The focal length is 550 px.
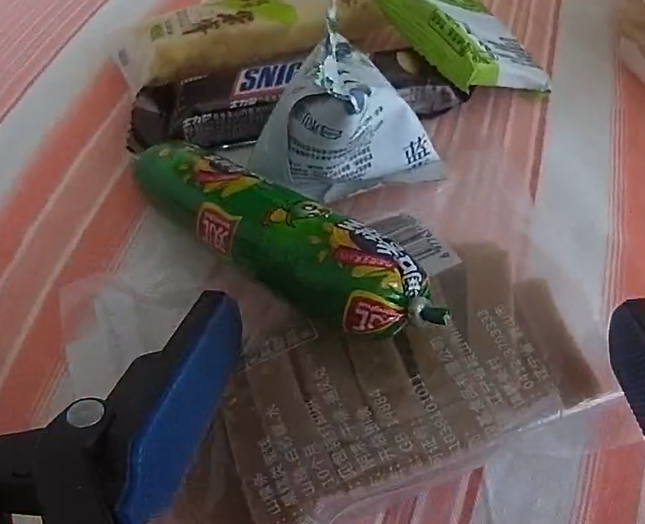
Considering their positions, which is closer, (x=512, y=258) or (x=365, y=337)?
(x=365, y=337)

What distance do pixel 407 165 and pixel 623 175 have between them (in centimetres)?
7.9

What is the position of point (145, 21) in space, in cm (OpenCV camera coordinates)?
(-7.0, -8.7, 18.6)

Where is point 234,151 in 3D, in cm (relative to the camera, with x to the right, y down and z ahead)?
(-2.8, -3.4, 16.9)

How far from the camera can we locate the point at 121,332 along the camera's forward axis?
5.72 inches

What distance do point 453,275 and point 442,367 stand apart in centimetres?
2.2

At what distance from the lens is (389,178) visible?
156mm

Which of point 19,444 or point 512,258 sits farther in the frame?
point 512,258

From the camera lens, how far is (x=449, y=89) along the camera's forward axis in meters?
0.169

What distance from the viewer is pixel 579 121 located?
0.578ft

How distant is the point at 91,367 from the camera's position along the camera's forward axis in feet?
0.461

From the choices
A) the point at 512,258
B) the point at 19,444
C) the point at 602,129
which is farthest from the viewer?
the point at 602,129

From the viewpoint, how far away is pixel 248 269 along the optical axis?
0.404 ft

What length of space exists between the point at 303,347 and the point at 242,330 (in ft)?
0.046

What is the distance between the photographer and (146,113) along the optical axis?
16.4 cm

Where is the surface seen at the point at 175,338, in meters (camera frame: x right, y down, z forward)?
(-0.029, 0.015, 0.103)

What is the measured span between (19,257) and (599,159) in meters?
0.195

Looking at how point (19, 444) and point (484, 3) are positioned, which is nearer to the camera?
point (19, 444)

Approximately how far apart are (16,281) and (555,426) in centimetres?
15.9

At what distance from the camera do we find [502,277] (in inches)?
4.90

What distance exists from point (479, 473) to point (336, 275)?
0.065 meters

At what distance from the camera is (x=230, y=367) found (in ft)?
0.373

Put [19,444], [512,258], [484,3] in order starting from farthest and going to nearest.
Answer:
1. [484,3]
2. [512,258]
3. [19,444]
